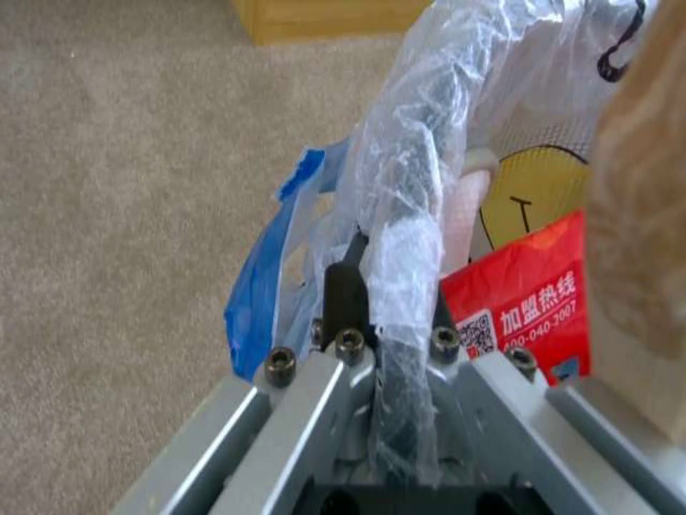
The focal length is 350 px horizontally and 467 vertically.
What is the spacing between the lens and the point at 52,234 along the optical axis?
41.5 cm

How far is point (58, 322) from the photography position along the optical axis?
0.38m

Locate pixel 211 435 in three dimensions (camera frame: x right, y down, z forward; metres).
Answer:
(-0.028, 0.029, 0.074)

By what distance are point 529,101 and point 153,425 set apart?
0.39 metres

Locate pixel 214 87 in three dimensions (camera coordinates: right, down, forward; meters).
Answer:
(-0.214, -0.212, 0.579)

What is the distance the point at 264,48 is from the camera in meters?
0.66

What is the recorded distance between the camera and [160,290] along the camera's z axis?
418mm

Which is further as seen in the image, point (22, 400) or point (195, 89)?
point (195, 89)

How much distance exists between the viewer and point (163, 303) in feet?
1.35

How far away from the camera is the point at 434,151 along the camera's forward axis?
0.372ft

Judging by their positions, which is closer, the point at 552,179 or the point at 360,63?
the point at 552,179

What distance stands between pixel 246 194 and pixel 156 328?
7.29 inches

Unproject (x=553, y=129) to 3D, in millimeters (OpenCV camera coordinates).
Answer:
(107, -48, 176)

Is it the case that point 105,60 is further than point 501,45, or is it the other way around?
point 105,60

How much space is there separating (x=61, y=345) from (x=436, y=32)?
431 millimetres

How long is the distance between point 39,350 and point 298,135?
40.3 centimetres

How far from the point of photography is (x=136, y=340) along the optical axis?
0.39 metres

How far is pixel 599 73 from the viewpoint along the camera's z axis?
0.497 feet

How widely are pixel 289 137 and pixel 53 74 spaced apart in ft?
1.15

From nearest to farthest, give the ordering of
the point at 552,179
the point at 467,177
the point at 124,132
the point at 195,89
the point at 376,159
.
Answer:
the point at 376,159, the point at 467,177, the point at 552,179, the point at 124,132, the point at 195,89

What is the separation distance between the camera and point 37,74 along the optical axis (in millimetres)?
502

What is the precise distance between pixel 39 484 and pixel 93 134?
340 mm

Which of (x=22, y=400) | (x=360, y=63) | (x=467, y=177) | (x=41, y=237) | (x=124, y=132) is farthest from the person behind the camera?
(x=360, y=63)
